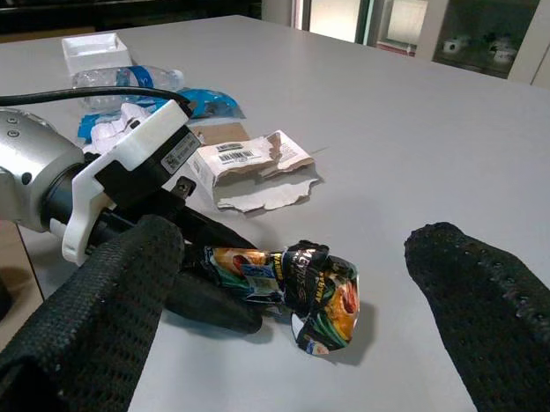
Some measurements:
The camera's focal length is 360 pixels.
Can you measure the point at (335, 278) to the point at (78, 382) in centimetres? No need to be exact. Answer: 15 centimetres.
what is distance of the point at (335, 278) to the camera
Answer in centimetres. No need to be exact. Answer: 19 centimetres.
Nearer to camera: the point at (533, 279), or the point at (279, 206)? Answer: The point at (533, 279).
The point at (91, 206) to the point at (148, 303), how far in centimetres? No need to be exact. Answer: 12 centimetres.
how far is it the point at (279, 206) to the point at (546, 53)
Answer in centimetres. No need to be exact. Answer: 97 centimetres.
I'd like to know which is nearer the camera: the point at (78, 382) or the point at (546, 53). Answer: The point at (78, 382).
Which of the point at (91, 206) or the point at (148, 303) is the shorter distance from the camera? Answer: The point at (148, 303).
